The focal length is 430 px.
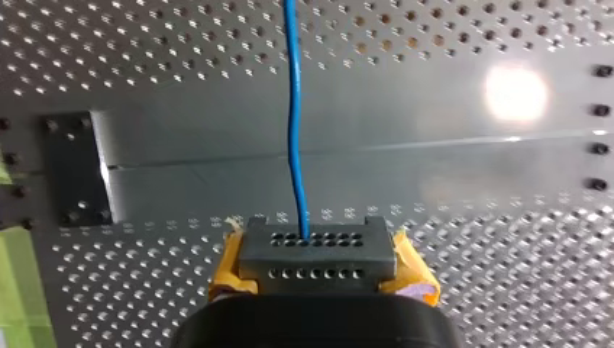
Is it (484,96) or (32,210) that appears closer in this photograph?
(484,96)

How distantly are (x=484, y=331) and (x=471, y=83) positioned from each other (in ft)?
0.73

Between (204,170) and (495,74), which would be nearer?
(495,74)

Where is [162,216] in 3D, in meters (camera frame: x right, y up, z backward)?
(-0.130, -0.027, -0.390)

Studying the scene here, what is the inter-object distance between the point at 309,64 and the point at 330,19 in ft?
0.12

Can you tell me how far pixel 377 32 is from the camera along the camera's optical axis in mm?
345

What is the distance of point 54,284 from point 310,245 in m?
0.39

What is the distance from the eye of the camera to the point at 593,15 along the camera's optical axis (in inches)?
13.14

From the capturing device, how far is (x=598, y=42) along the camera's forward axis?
0.34 meters

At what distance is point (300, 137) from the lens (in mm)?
367

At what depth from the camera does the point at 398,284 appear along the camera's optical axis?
0.11 metres

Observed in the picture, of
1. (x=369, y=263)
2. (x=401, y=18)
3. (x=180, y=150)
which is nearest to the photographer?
(x=369, y=263)

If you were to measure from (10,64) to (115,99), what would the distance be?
92mm

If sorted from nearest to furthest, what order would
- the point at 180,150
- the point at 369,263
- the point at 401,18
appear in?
the point at 369,263
the point at 401,18
the point at 180,150

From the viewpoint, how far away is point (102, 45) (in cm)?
35.8

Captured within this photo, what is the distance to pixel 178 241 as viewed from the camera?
395 millimetres

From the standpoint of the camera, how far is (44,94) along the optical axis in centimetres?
37.0

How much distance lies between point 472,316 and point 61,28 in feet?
1.42

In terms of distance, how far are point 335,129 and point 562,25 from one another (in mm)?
192

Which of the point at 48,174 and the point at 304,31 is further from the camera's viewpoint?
the point at 48,174

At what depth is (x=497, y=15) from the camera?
0.34m

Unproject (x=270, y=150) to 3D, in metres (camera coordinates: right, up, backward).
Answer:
(-0.033, 0.031, -0.371)

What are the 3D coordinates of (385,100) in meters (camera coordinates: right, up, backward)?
(0.063, 0.070, -0.357)
